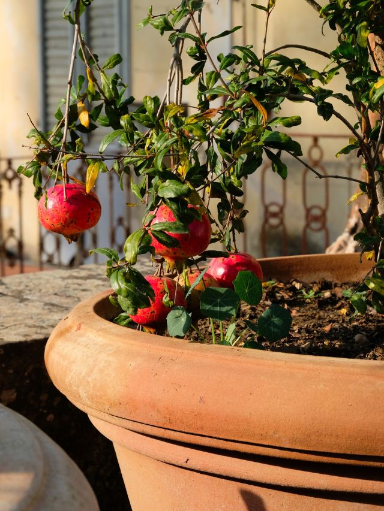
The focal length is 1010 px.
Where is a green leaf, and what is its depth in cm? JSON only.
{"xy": [281, 142], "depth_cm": 129.9}
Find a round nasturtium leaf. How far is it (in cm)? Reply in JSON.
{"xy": [219, 303], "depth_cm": 138.1}
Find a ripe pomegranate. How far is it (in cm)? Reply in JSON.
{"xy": [69, 210], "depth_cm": 142.7}
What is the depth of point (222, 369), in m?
1.222
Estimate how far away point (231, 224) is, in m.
1.580
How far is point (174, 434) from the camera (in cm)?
124.7
